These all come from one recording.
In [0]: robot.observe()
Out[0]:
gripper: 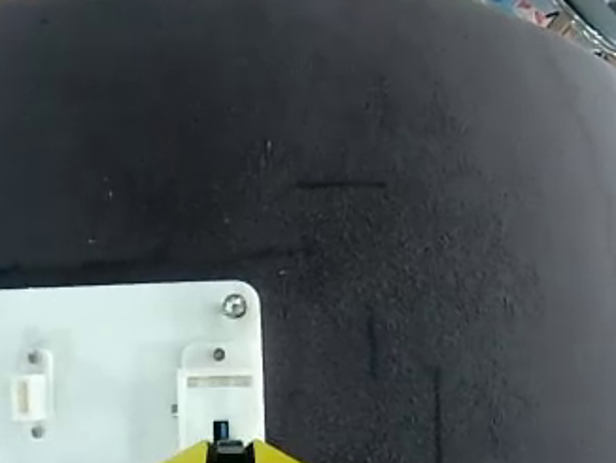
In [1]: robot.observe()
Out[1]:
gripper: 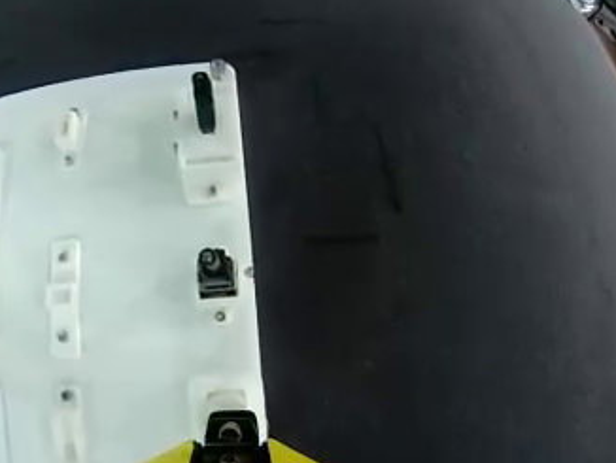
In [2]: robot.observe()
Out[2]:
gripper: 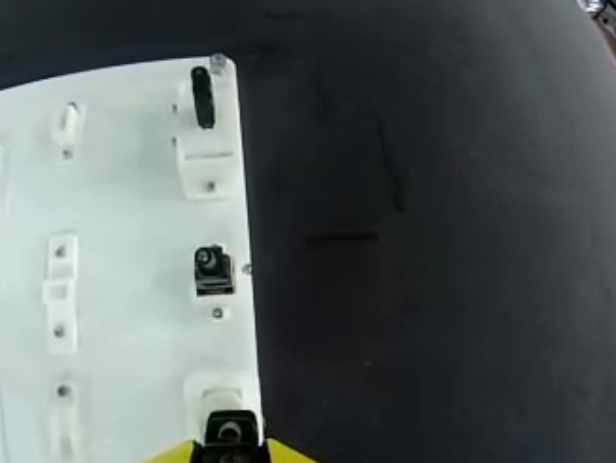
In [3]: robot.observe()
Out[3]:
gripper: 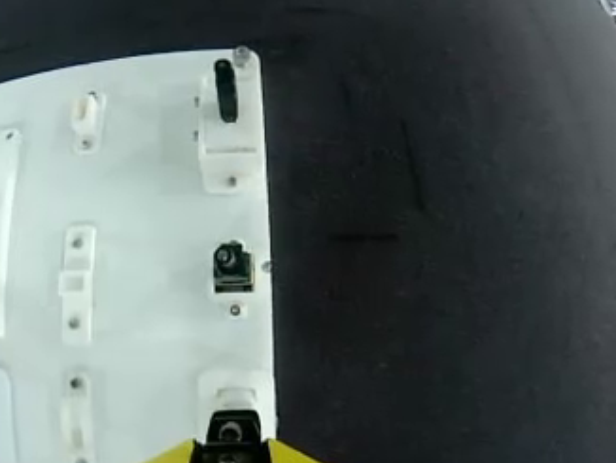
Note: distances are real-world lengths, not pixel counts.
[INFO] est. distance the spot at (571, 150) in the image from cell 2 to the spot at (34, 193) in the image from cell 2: 14.7in
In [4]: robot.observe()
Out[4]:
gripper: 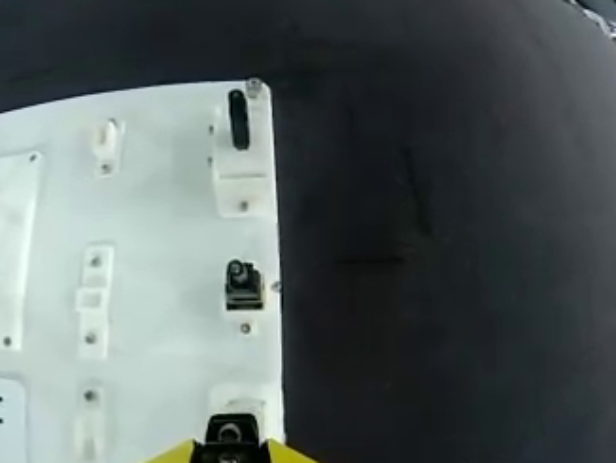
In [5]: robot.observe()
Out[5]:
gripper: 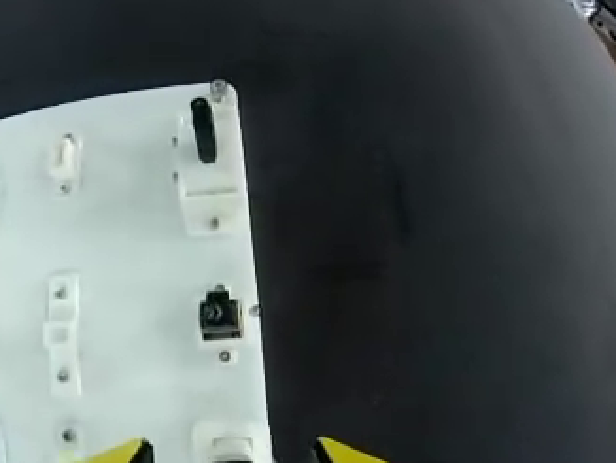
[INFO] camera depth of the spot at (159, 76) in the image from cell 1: 8.4in
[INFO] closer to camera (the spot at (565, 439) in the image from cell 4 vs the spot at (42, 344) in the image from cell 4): the spot at (42, 344) in the image from cell 4
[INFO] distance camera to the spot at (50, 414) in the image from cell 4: 6.1in
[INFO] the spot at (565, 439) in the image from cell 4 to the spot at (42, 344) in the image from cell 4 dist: 12.6in
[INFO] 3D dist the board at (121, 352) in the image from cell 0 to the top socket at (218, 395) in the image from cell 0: 1.8in
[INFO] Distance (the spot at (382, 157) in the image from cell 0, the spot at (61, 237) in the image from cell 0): 6.2in
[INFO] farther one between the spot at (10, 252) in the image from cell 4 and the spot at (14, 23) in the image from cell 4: the spot at (14, 23) in the image from cell 4
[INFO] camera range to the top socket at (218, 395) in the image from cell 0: 4.9in
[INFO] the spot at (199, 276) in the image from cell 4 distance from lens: 7.5in
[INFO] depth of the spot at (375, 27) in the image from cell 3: 9.8in
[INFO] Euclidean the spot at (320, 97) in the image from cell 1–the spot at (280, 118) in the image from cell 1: 1.2in
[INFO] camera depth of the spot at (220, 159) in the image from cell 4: 7.6in
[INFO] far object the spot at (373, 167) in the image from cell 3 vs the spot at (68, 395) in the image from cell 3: the spot at (373, 167) in the image from cell 3
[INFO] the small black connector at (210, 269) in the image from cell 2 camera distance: 6.3in
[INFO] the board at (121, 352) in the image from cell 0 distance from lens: 5.5in
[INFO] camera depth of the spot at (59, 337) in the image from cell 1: 6.3in
